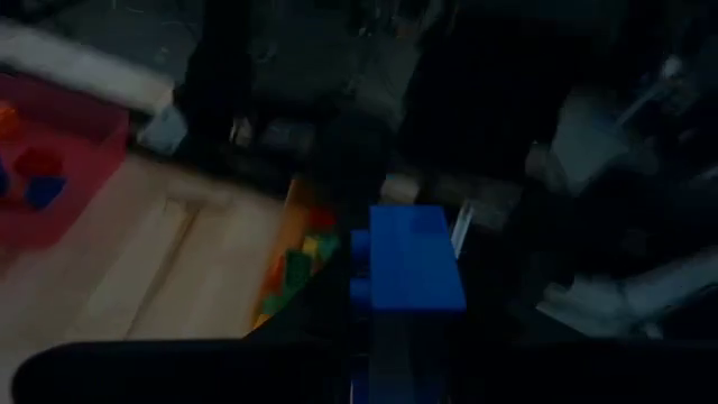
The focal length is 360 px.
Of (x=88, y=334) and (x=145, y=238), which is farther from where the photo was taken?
(x=145, y=238)

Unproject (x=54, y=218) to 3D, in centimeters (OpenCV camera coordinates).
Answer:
(-30.3, 1.3, 35.4)

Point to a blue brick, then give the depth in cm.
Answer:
[408,256], 8.0 cm

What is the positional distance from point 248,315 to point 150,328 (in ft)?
0.31

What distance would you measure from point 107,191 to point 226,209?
138mm

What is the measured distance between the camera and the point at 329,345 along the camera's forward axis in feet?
0.19

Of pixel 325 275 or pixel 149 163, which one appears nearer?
pixel 325 275

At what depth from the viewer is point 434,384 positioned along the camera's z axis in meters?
0.08

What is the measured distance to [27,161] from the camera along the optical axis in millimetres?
408

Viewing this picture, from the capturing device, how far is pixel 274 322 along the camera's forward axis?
0.209 feet

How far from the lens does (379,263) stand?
7.8cm

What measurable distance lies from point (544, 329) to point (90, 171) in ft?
1.72

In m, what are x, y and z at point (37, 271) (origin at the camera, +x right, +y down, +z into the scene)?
(-0.317, 0.064, 0.351)

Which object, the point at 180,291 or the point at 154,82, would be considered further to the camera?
the point at 154,82

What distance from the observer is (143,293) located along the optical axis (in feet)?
1.22

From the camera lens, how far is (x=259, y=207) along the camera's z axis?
1.658 ft

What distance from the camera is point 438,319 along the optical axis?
0.07m

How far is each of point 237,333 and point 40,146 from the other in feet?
1.11
